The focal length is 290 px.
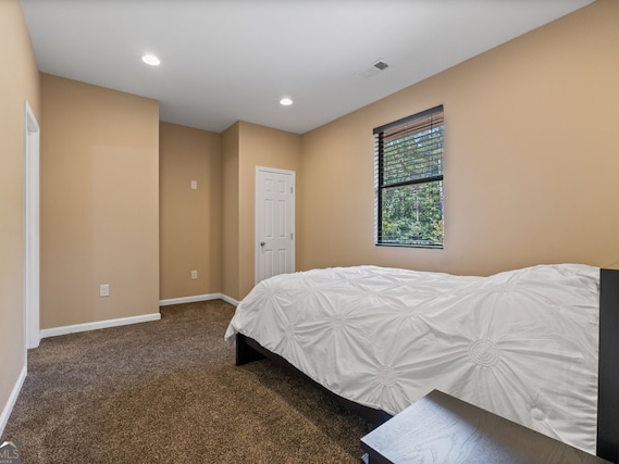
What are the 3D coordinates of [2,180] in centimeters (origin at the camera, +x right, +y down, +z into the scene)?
(-171, -28, 157)

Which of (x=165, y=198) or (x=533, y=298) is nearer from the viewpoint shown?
(x=533, y=298)

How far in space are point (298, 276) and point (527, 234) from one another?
1799 mm

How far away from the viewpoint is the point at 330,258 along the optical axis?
412 centimetres

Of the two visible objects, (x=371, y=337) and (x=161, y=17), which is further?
(x=161, y=17)

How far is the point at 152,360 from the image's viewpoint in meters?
2.35

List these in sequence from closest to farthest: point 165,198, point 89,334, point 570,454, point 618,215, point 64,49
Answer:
point 570,454 < point 618,215 < point 64,49 < point 89,334 < point 165,198

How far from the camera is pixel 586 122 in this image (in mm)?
2058

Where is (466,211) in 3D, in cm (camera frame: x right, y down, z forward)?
(141, -19, 269)

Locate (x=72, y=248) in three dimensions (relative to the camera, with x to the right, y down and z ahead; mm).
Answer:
(-2470, 170, 2950)

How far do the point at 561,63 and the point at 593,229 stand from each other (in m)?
1.20

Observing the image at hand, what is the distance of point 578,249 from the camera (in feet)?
6.87

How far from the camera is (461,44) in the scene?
2.44 metres

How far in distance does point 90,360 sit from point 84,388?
1.65 ft

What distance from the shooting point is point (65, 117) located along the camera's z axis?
2904 millimetres

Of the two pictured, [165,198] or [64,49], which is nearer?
[64,49]

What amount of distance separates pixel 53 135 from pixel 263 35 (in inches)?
92.5

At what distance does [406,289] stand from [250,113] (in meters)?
3.12

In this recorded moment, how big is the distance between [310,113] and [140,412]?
3568 mm

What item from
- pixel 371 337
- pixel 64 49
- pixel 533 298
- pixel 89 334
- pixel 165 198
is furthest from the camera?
pixel 165 198

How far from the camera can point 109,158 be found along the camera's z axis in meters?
3.13

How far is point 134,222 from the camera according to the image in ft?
10.8

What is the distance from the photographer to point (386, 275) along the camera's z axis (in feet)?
7.66
